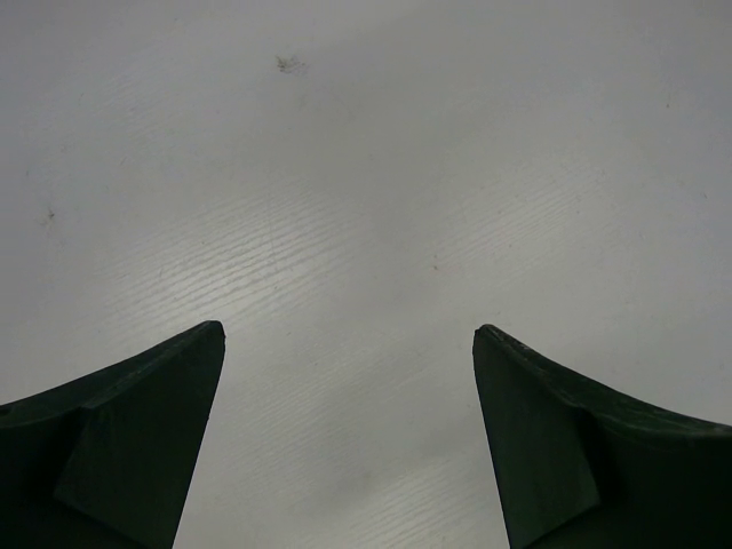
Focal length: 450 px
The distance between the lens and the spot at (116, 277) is 0.295 metres.
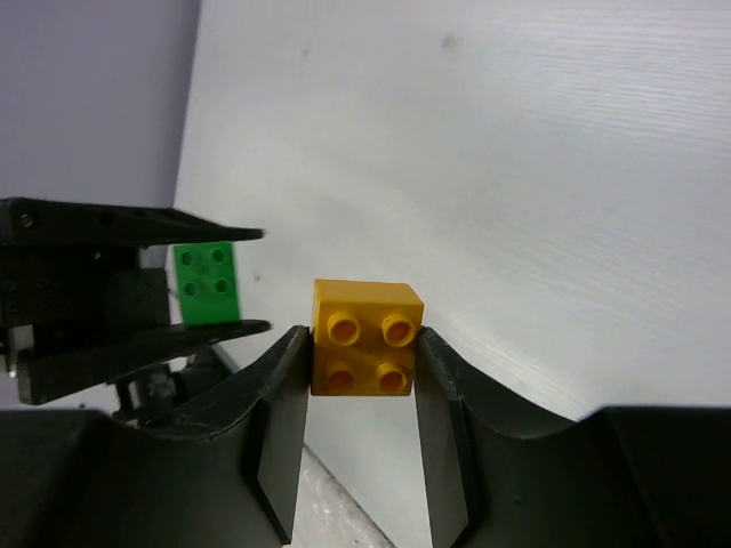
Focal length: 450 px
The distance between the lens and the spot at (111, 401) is 0.538 metres.
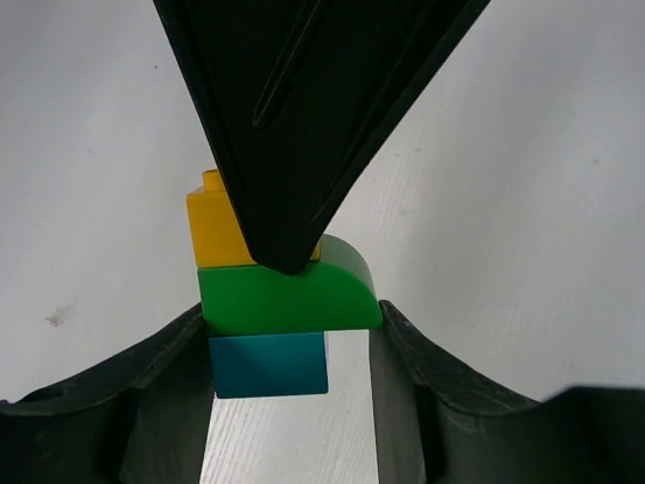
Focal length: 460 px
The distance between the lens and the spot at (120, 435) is 0.069 metres.
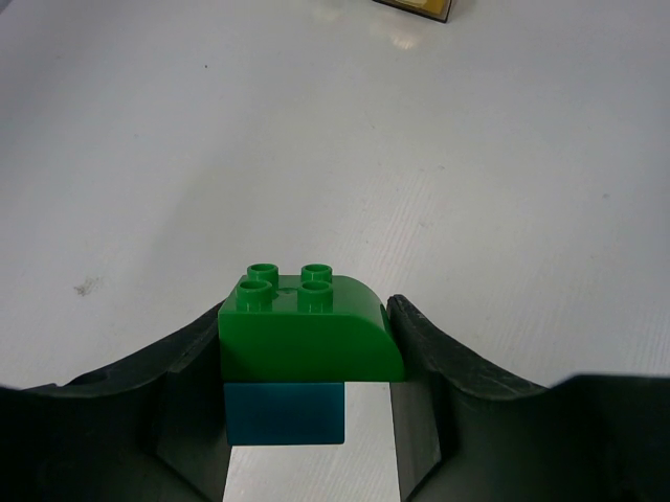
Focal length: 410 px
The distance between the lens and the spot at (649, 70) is 0.355 metres.
